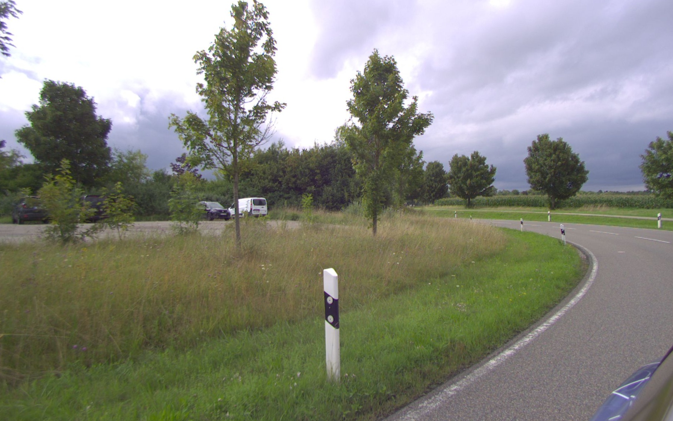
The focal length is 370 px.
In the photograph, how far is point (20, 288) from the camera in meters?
5.74

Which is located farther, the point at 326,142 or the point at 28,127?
the point at 326,142

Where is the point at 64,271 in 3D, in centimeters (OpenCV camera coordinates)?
(-476, 103, 639)

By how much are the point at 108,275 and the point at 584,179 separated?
59753 mm

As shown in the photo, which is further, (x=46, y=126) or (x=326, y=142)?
(x=326, y=142)

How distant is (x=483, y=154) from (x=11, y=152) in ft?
219

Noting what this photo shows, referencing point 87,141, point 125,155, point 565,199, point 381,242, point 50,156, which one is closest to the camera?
point 381,242

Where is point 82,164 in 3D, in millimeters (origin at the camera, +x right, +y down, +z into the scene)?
(-23521, -4064, 33765)

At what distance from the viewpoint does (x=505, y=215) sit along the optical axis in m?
53.9

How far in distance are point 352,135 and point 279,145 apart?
34918 millimetres

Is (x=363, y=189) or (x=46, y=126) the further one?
(x=46, y=126)

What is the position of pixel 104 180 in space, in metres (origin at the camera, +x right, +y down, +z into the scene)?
(-22.31, -2.81, 35.13)

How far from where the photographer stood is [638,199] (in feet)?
186

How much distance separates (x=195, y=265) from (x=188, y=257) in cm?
24

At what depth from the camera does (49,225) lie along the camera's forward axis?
10444mm

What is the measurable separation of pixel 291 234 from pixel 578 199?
65.9 m

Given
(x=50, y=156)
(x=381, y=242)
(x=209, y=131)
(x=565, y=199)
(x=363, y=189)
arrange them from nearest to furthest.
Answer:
(x=209, y=131), (x=381, y=242), (x=363, y=189), (x=50, y=156), (x=565, y=199)

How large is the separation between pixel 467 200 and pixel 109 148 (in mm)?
59652

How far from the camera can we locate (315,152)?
3930 cm

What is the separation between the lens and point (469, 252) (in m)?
11.9

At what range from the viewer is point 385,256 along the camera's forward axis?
10005 millimetres

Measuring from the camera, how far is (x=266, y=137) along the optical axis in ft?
32.8

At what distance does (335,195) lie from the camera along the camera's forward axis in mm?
37120
